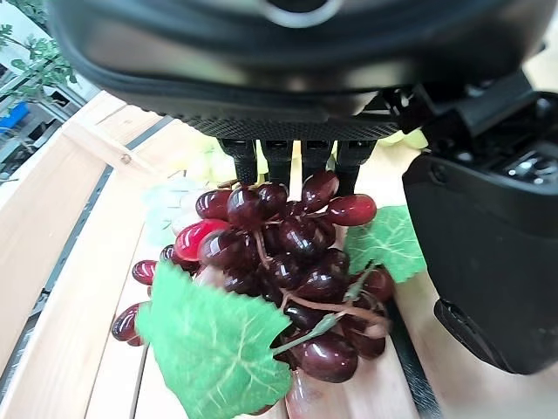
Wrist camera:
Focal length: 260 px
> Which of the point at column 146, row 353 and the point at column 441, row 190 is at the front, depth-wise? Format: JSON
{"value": "point at column 441, row 190"}
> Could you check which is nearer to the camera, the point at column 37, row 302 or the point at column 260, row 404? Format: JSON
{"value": "point at column 260, row 404"}
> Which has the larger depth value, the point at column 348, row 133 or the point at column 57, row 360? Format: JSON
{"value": "point at column 57, row 360"}
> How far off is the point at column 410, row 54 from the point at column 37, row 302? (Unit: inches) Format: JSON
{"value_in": 12.3}
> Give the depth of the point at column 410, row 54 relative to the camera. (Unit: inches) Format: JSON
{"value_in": 1.8}
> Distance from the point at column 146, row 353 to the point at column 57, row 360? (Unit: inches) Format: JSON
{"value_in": 3.0}
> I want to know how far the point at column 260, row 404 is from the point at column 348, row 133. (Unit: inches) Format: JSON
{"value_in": 3.7}
